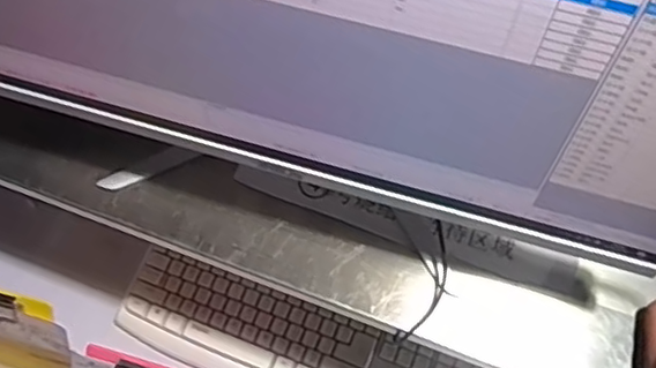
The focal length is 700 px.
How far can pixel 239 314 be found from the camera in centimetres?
75.5

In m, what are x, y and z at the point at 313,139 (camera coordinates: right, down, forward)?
(-0.010, -0.030, 0.481)

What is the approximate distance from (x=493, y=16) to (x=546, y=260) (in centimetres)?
28.1

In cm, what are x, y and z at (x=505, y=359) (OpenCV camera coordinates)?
(19.0, 19.0, 74.9)

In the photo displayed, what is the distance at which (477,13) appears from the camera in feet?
1.121

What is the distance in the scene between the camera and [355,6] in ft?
1.184

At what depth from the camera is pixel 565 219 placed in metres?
0.458

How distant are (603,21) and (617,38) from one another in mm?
13

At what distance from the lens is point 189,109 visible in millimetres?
483

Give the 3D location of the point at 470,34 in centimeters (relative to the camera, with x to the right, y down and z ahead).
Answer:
(7.1, -7.4, 35.5)

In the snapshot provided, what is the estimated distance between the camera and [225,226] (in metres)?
0.581

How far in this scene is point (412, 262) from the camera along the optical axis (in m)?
0.565

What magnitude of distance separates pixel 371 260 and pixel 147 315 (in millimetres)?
311

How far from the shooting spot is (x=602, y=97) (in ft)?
1.195

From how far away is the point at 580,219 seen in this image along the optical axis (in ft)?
1.495

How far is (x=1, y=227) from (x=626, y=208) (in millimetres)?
725

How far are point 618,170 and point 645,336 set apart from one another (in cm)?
18.4
